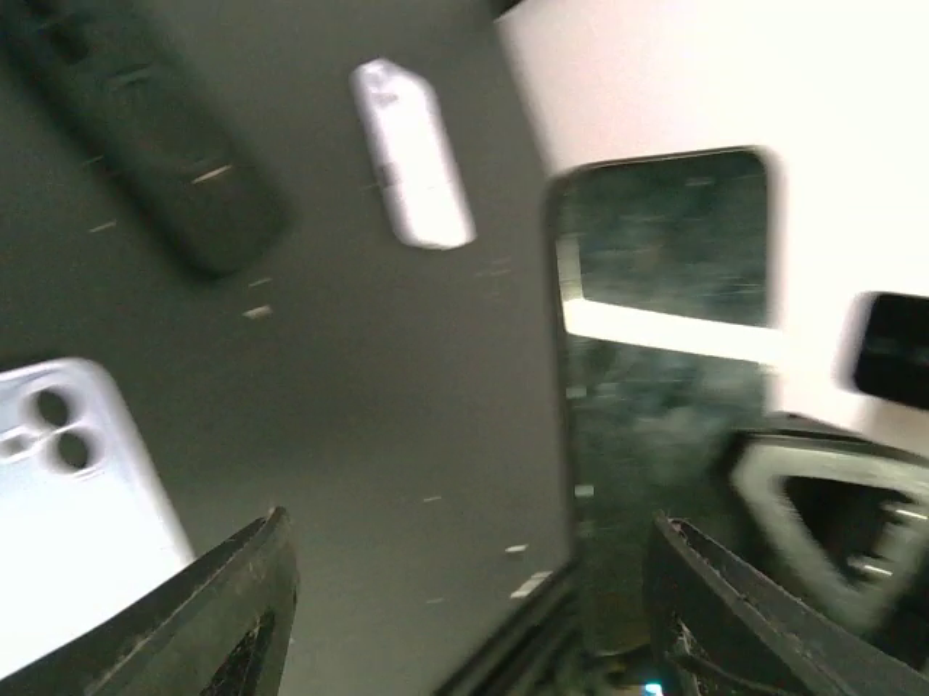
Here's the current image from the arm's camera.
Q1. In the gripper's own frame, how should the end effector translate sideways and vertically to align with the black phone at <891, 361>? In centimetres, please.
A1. 15.8 cm right / 2.4 cm down.

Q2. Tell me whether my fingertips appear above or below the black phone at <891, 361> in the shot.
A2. Below.

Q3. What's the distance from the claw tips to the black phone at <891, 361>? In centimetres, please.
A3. 20.1 cm.

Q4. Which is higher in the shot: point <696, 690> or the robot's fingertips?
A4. The robot's fingertips.

